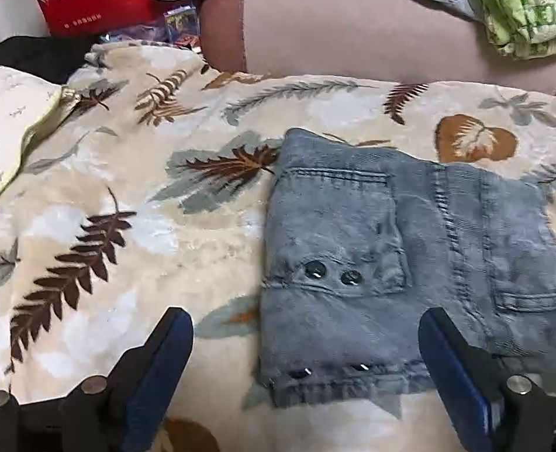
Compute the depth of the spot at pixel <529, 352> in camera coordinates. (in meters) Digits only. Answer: 0.186
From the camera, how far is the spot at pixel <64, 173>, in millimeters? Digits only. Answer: 322
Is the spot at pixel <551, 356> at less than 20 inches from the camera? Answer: yes
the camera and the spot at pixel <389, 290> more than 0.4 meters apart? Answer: no
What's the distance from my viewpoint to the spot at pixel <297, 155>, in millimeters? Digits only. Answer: 301
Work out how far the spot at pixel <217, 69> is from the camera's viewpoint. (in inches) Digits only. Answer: 24.6
